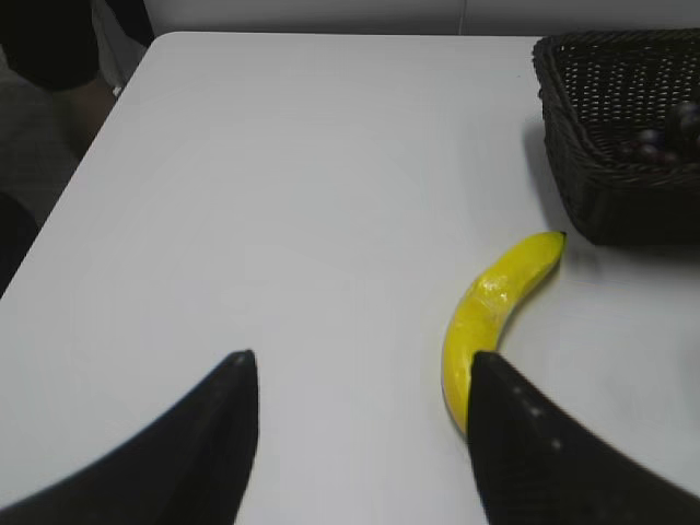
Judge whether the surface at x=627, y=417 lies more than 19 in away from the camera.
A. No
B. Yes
A
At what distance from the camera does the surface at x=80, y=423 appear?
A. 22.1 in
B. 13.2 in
B
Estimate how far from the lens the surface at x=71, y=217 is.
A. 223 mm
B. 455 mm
B
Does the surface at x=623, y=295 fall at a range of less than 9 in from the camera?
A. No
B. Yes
A
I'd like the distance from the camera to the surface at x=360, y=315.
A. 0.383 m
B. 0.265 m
A
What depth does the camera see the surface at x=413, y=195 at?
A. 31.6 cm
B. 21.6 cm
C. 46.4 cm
C
